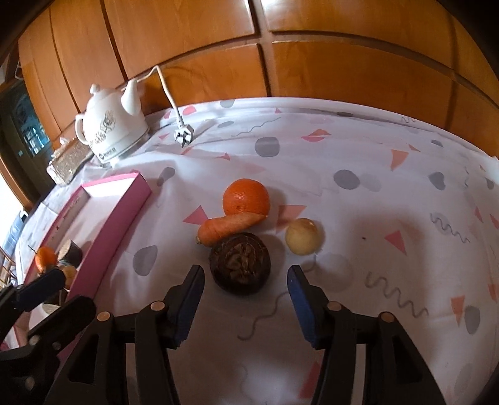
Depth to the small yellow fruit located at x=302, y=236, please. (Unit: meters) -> 0.130 m
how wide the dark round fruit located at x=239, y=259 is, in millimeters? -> 40 mm
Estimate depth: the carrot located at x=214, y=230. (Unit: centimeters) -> 14.1 cm
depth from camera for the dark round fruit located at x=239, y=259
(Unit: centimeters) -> 12.1 cm
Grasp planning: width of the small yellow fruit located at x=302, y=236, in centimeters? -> 2.5 cm
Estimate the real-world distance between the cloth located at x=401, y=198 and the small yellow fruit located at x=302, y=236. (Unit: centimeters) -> 13.0 cm
